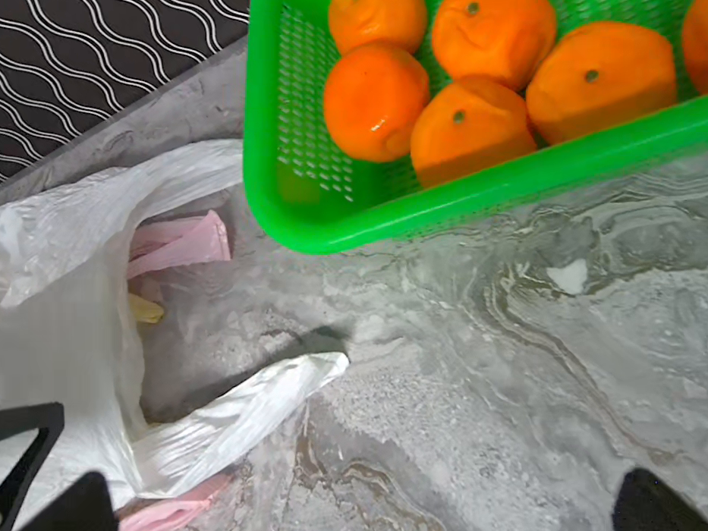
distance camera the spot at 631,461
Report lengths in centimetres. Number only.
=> 25.1
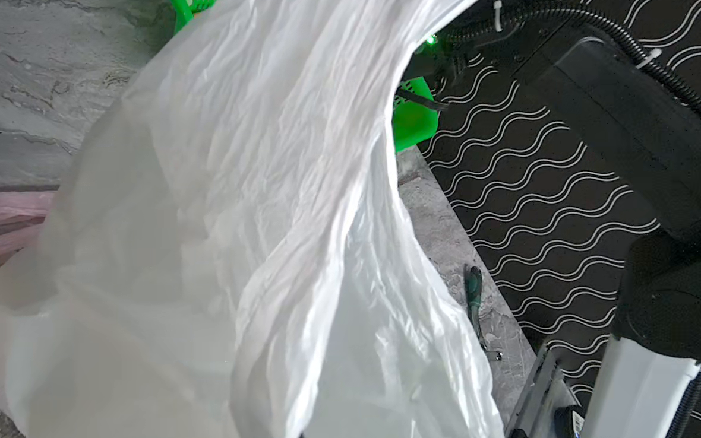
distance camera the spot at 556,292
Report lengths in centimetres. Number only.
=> 76.9
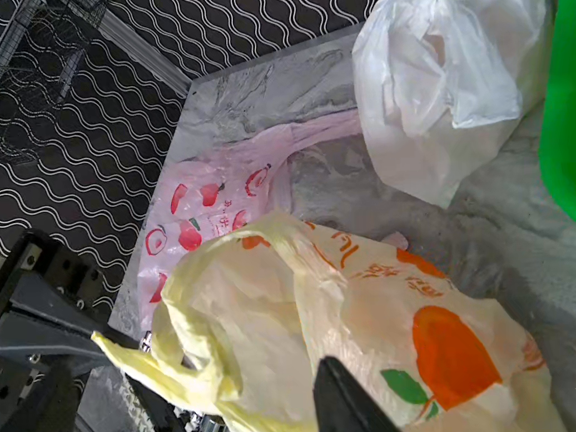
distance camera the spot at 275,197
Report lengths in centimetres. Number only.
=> 60.0
